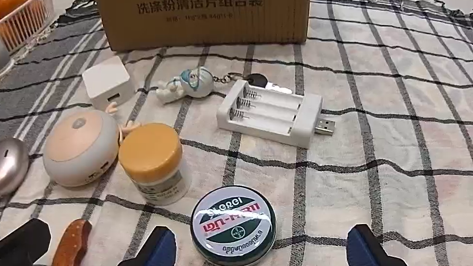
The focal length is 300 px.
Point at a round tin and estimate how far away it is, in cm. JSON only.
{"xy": [233, 224], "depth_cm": 16.2}
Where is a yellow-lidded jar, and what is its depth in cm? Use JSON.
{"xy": [150, 157], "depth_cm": 16.8}
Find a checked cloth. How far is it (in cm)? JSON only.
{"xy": [455, 150], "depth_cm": 21.3}
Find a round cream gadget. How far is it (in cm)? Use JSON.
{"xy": [81, 148], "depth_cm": 18.7}
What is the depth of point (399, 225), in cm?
17.4
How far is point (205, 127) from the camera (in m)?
0.235
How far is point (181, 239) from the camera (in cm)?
17.5
